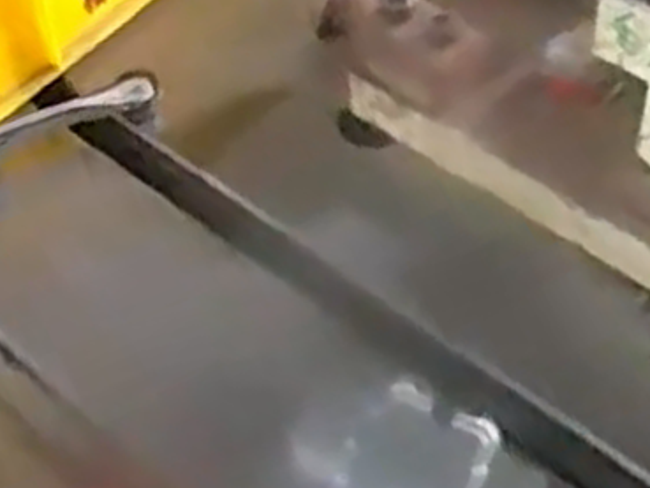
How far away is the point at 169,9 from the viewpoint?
0.854 metres

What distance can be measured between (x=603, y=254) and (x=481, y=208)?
2.86 inches

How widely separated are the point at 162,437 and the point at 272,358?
0.239 ft

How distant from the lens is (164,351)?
763mm

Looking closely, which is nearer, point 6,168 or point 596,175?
point 596,175

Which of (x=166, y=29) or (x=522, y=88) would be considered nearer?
(x=522, y=88)

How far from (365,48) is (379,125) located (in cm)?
5.0

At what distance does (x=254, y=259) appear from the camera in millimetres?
766

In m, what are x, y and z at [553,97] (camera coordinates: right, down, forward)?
(0.119, -0.077, 0.717)

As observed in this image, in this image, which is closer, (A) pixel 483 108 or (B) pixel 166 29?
(A) pixel 483 108

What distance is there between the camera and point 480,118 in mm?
725

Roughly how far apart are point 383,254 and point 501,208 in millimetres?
68

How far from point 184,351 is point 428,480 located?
0.695 ft

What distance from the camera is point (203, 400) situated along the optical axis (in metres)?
0.742

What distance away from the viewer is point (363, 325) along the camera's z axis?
2.401 feet

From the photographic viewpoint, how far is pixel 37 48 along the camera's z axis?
2.623 ft

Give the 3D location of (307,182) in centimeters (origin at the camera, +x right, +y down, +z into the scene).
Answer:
(-1.0, -3.5, 76.6)

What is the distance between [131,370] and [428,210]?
0.188 meters

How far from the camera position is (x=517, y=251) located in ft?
2.346

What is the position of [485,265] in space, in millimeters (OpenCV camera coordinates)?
(83, 11, 721)

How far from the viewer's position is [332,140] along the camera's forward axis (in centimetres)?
77.0
